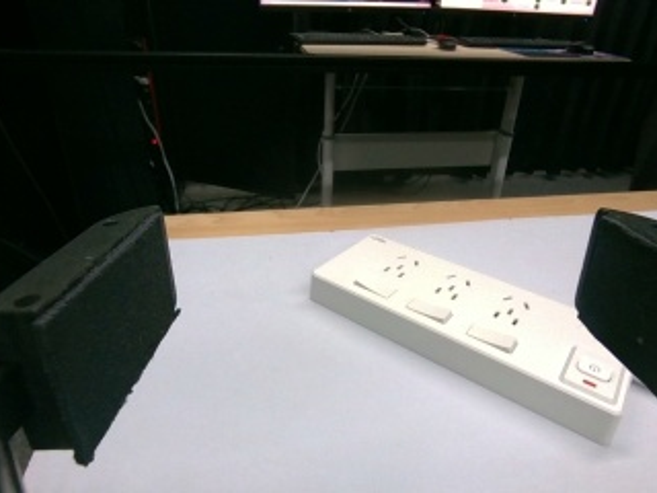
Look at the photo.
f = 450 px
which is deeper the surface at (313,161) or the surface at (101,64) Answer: Probably the surface at (313,161).
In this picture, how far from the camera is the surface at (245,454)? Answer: Roughly 0.8 feet.
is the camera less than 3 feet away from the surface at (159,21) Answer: no
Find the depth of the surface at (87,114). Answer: Estimated at 4.2 feet.
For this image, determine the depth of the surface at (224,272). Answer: About 1.3 feet.
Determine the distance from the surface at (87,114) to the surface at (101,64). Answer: About 1.1 feet, straight-line.
